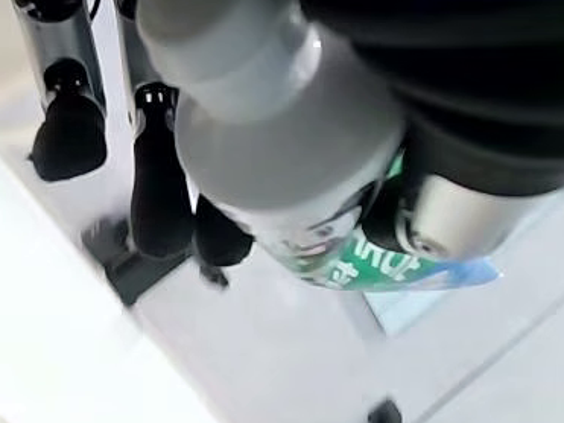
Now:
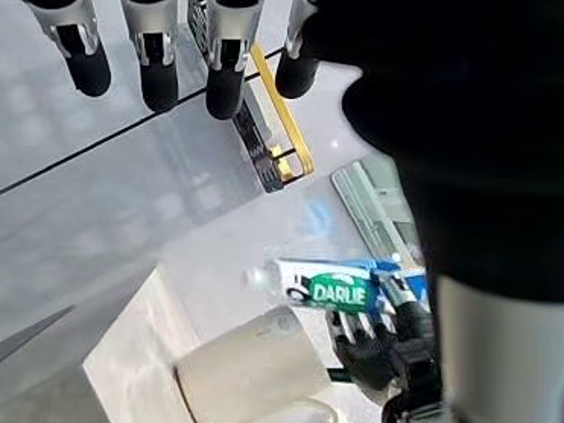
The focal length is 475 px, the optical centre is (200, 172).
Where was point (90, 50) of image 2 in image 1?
on the gripper
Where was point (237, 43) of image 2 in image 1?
on the gripper
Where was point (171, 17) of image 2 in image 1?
moved
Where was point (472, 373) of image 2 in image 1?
on the gripper
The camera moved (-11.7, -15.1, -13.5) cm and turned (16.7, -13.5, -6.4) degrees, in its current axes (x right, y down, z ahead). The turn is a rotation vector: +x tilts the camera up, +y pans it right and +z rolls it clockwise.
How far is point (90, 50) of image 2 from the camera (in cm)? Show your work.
Match in image 1: it moves with the camera, so can't triangulate
Estimated depth: about 15.5 cm
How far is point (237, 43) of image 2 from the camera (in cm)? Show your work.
Match in image 1: it moves with the camera, so can't triangulate
Estimated depth: about 15.3 cm
